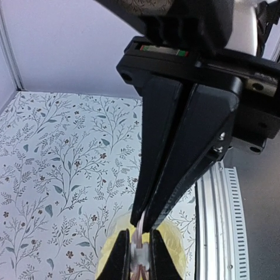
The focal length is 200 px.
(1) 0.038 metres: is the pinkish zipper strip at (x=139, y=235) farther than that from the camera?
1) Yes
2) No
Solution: 1) Yes
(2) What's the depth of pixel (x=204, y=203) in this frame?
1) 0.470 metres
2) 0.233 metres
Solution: 1) 0.470 metres
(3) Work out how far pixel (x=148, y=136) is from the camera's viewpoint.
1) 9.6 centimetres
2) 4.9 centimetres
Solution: 1) 9.6 centimetres
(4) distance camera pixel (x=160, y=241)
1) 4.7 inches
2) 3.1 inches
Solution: 2) 3.1 inches
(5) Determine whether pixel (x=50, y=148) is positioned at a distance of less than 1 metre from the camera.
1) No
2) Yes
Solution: 2) Yes
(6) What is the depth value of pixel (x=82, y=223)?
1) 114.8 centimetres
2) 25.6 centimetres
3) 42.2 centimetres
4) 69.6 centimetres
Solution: 3) 42.2 centimetres
